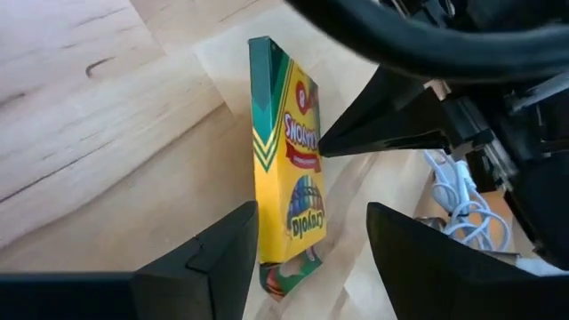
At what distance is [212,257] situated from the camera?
6.5 centimetres

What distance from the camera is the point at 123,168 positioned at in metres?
0.11

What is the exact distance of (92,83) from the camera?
10.7cm

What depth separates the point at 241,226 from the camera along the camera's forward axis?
83 millimetres

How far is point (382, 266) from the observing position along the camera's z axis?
9.2 cm

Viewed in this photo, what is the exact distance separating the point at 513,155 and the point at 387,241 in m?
0.07

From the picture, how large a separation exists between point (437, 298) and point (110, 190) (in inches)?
4.36

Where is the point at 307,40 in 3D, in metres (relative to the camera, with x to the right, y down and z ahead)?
(0.014, -0.084, 0.198)

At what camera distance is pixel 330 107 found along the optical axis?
208mm

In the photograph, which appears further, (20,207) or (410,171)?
(410,171)

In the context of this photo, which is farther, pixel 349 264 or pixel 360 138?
pixel 349 264

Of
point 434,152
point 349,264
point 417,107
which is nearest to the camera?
point 417,107

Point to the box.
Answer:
(289, 266)

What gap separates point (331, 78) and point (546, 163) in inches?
5.49

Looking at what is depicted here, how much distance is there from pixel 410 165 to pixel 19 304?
300mm

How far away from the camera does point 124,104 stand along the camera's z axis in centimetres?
11.3

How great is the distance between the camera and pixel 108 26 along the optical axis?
11.2 centimetres

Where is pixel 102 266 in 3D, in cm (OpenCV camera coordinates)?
(-6.6, 3.7, 10.2)
